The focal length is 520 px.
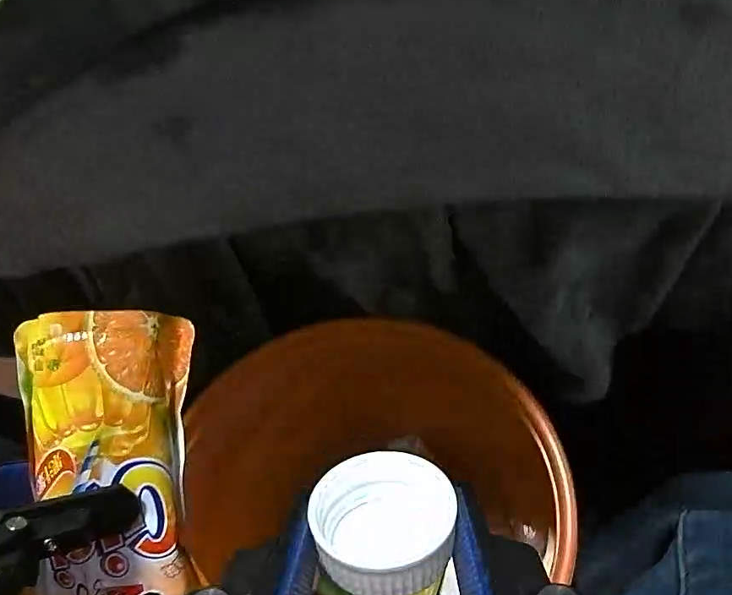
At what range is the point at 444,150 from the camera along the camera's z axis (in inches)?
6.80

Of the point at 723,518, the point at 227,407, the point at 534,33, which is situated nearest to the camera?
the point at 534,33

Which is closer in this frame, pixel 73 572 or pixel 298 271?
pixel 73 572

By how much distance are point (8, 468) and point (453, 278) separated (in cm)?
21.0

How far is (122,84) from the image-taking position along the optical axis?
158 millimetres

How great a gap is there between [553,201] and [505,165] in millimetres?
26

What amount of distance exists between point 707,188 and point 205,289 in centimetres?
25.0

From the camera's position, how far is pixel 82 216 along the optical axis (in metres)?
0.230

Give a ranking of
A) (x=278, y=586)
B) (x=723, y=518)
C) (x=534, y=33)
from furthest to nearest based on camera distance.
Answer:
(x=723, y=518)
(x=534, y=33)
(x=278, y=586)

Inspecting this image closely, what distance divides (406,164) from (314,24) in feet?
0.206

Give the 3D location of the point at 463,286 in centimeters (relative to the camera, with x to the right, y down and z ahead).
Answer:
(4.6, -0.6, 24.6)

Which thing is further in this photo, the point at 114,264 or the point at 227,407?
the point at 227,407

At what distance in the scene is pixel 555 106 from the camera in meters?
0.147

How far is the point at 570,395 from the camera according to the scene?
0.252m

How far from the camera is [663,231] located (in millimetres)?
186

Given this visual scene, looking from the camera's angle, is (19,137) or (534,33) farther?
(19,137)

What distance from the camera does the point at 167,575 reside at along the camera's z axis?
15.2cm

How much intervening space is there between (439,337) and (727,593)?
18.8 cm

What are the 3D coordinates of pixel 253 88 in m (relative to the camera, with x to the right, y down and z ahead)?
(-0.037, -0.069, 0.159)

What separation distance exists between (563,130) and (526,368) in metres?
0.148

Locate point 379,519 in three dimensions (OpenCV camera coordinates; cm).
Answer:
(0.3, 4.7, 10.4)

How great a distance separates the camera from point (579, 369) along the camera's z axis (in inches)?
9.31

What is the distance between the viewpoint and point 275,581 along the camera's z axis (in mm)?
81
